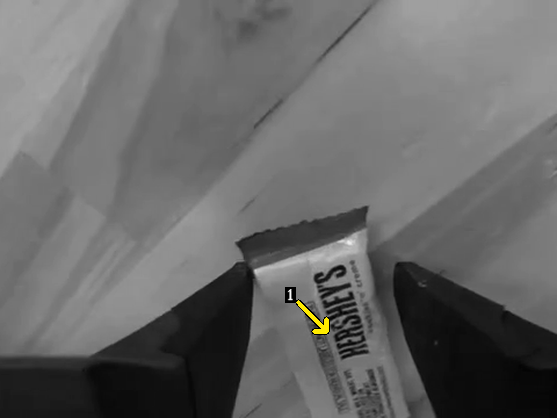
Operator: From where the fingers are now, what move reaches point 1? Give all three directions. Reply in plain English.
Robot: Reaching point 1 means the fingers travel 0.1 cm left, 1.0 cm down and 1.2 cm back.
